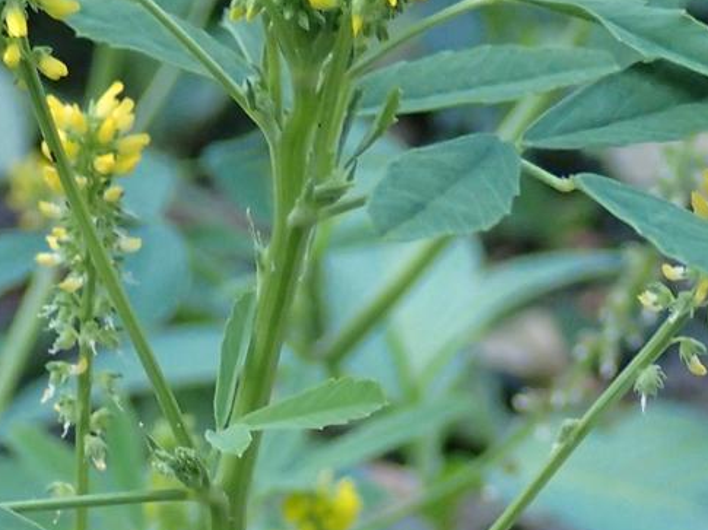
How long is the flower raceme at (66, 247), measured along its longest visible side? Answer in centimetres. roughly 5.4 cm
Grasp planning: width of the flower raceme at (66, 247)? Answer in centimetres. roughly 1.3 cm
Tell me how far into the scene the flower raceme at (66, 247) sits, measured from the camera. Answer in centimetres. roughly 49.2 cm
